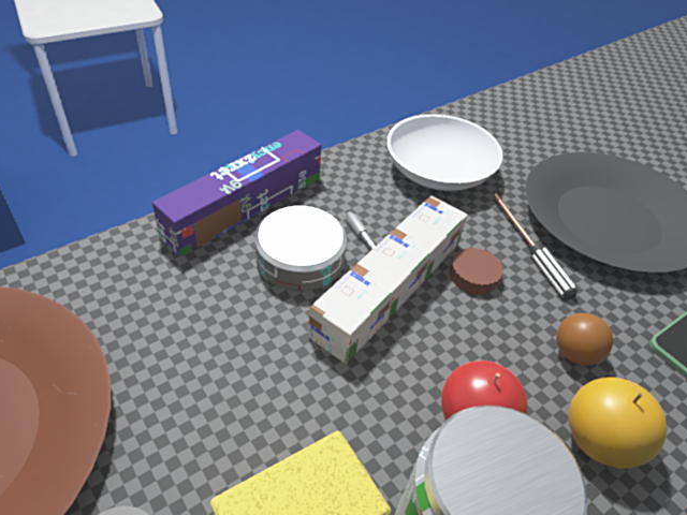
[request] Please report how much more distance separates the camera from the spot at (x=101, y=140) than from the box at (x=236, y=192).
A: 227 millimeters
B: 433 millimeters
C: 1585 millimeters
D: 829 millimeters
[reply] C
[request] In the actual world, the plug at (x=360, y=229) is how far from the spot at (x=514, y=203)?
A: 378 millimeters
B: 778 millimeters
C: 184 millimeters
D: 90 millimeters
[reply] C
[request] From where this photo was taken, how far away is the can at (x=300, y=248)?
A: 895 millimeters
B: 507 millimeters
[reply] B
[request] What's the length of the vector from the spot at (x=217, y=238) to the screwdriver at (x=545, y=261)?
A: 319 millimeters
B: 866 millimeters
C: 526 millimeters
D: 1426 millimeters
[reply] A
[request] Which is farther out, the screwdriver at (x=545, y=261) or the spot at (x=659, y=156)?
A: the spot at (x=659, y=156)
B: the screwdriver at (x=545, y=261)
[reply] A
[request] What is the Euclidean distance between the can at (x=300, y=248) and the box at (x=236, y=192)?
A: 53 millimeters
B: 90 millimeters
[reply] B
